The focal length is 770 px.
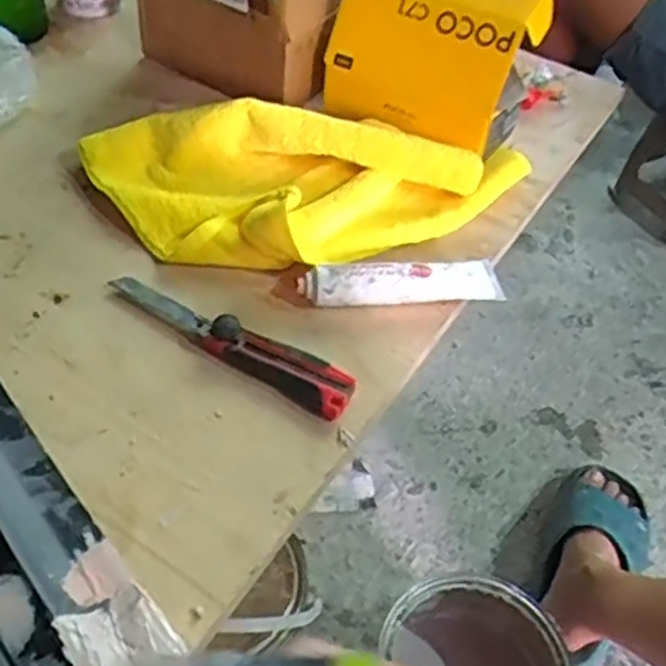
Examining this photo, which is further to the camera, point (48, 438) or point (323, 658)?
point (48, 438)

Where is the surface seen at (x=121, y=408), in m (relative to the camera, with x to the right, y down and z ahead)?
(-0.157, 0.056, 0.566)

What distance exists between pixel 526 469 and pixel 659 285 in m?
0.46

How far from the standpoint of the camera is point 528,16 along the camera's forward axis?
710 mm

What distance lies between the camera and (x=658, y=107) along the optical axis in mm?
1230

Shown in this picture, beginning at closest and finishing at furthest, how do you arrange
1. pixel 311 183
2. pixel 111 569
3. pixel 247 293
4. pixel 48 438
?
pixel 111 569, pixel 48 438, pixel 247 293, pixel 311 183

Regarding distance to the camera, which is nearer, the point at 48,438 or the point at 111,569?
the point at 111,569

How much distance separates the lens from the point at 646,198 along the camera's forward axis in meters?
1.37

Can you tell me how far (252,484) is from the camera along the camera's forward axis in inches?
21.12

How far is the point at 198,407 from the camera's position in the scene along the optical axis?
57.2 cm

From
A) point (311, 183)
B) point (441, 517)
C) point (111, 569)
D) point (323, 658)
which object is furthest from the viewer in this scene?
point (441, 517)

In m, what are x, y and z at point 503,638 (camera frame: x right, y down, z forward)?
(0.164, 0.293, 0.753)

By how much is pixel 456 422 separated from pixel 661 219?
64.0 cm

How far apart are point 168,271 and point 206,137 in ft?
0.50

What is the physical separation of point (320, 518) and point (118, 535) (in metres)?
0.49

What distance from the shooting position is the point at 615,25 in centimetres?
109.6

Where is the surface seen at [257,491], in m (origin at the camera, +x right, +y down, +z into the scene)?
(-0.053, 0.109, 0.533)

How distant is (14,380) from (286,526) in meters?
0.23

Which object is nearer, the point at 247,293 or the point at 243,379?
the point at 243,379

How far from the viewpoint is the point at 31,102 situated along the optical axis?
2.603 feet

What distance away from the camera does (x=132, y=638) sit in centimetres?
43.7

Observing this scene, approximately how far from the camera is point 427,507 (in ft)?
3.23

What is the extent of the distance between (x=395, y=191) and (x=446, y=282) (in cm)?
12.2
